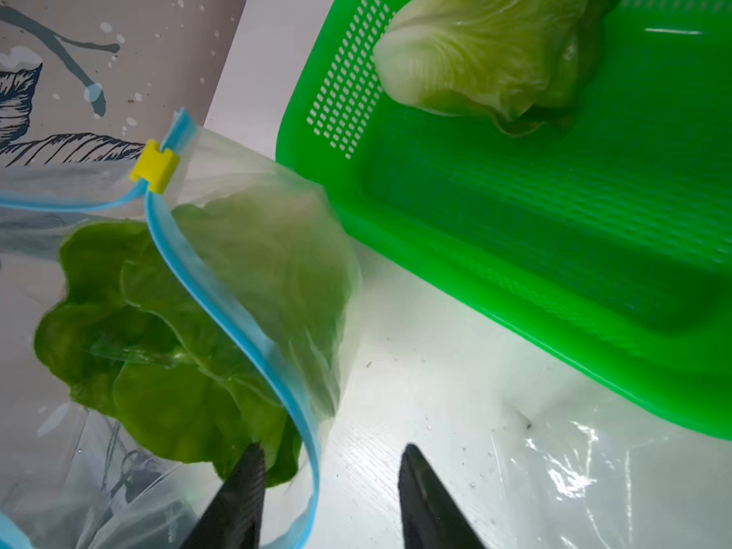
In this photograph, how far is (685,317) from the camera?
246mm

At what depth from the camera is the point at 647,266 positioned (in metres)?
0.26

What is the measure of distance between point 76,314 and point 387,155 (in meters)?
0.31

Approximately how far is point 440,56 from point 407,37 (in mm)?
38

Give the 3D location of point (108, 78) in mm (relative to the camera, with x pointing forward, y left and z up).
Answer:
(455, 392, 278)

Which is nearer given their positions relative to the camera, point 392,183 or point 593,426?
point 593,426

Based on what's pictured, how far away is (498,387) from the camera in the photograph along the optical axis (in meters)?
0.29

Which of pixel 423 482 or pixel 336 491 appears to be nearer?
pixel 423 482

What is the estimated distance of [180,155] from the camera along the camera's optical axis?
0.341 feet

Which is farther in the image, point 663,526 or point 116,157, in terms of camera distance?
point 116,157

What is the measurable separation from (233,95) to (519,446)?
0.56 metres

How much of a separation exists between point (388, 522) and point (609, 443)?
0.19m

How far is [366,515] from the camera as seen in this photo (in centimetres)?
31.9

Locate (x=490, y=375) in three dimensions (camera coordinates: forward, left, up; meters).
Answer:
(0.292, -0.101, -0.079)

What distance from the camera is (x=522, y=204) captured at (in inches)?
11.71

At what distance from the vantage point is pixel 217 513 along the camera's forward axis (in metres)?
0.07

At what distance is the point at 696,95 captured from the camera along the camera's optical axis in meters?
0.26
